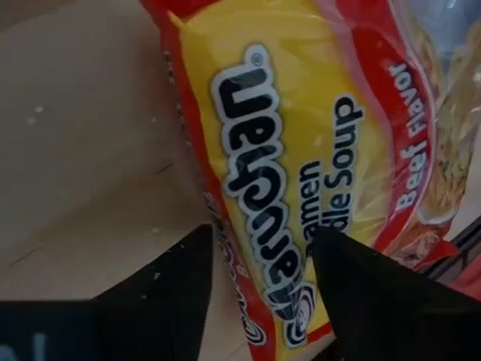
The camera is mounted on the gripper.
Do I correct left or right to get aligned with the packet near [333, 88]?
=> Right.
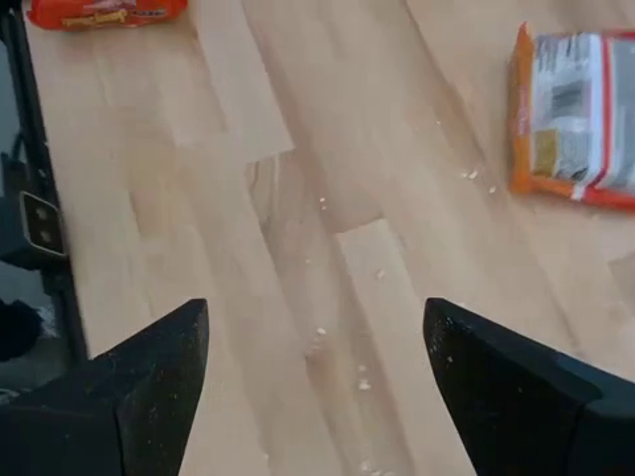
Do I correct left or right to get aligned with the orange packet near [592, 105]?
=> Right.
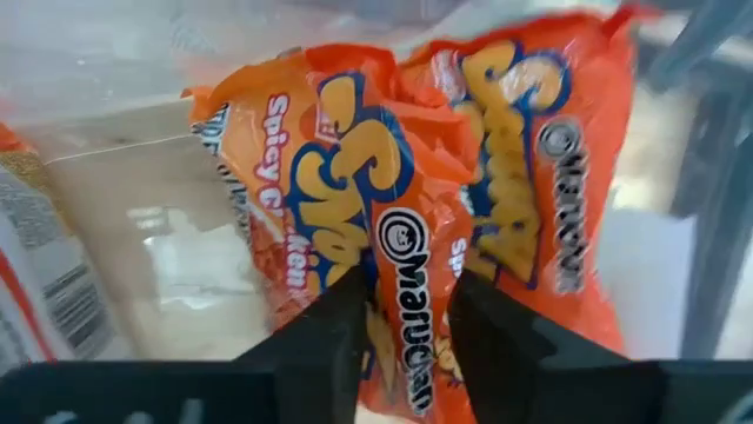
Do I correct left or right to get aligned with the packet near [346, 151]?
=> Left.
